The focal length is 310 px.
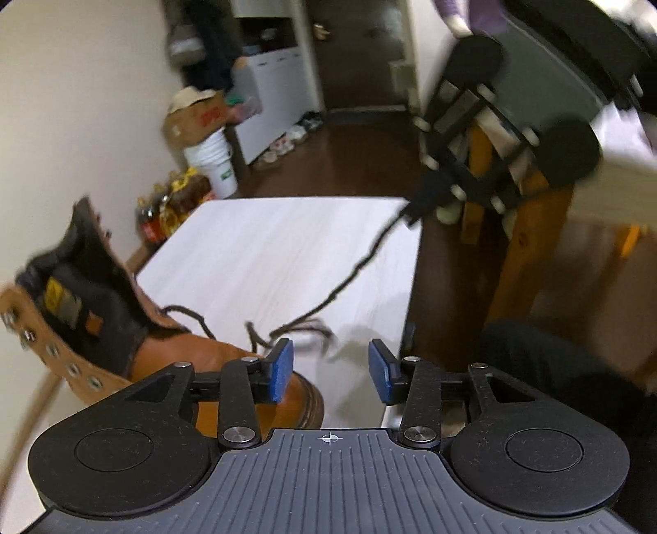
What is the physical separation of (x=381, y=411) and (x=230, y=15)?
8.544 ft

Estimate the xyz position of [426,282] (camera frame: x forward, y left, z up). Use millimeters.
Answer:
(1192, -395, -45)

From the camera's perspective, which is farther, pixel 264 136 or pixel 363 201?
pixel 264 136

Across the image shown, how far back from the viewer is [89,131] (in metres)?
1.164

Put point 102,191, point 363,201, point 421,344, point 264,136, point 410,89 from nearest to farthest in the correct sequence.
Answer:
point 363,201
point 421,344
point 102,191
point 264,136
point 410,89

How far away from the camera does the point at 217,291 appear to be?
355 mm

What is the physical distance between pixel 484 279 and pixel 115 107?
7.026 ft

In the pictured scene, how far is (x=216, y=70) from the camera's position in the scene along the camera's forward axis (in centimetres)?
181.1

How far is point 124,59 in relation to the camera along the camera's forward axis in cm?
122.0

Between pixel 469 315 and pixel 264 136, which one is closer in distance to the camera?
pixel 469 315

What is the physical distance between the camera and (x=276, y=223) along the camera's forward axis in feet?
1.416

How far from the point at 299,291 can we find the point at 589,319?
115.6cm

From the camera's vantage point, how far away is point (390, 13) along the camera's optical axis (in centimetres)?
235.4

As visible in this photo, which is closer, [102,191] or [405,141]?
[102,191]

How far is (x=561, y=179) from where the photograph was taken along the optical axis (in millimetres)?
127

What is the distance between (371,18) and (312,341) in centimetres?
355.1

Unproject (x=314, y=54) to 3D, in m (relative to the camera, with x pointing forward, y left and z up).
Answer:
(2.849, 0.156, 2.452)

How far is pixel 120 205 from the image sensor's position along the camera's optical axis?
1.488m

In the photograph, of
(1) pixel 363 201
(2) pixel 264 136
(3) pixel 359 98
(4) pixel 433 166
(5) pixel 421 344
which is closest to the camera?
(4) pixel 433 166

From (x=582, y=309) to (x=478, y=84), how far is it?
119.0 centimetres

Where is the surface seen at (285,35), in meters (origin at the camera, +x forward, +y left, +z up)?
(2.594, 0.470, 2.553)

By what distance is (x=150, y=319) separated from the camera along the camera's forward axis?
0.630 ft

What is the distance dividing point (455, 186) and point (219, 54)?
2.363m
